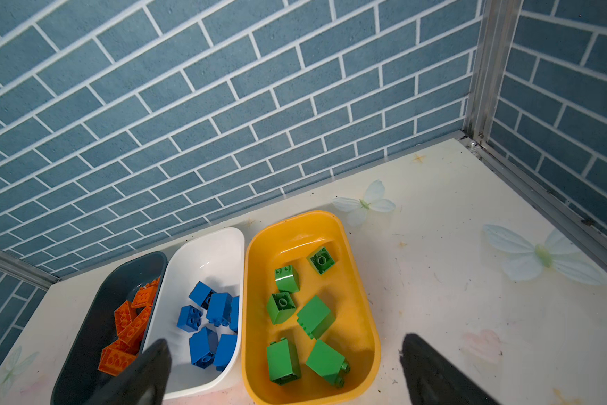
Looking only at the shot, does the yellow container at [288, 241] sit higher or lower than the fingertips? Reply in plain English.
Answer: In the shot, the yellow container at [288, 241] appears higher than the fingertips.
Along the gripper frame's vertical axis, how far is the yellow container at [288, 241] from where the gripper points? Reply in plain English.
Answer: You'd move 15.3 cm down.
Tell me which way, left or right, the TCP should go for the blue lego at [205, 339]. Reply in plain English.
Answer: I'm going with left.
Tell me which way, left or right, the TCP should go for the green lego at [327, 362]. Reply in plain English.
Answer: I'm going with right.
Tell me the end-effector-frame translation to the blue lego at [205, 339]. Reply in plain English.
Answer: Go 11.8 cm left, 23.7 cm down and 18.0 cm forward.
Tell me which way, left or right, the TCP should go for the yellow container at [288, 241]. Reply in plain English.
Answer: I'm going with right.
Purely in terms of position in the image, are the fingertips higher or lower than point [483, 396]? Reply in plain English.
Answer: The fingertips are higher in the image.
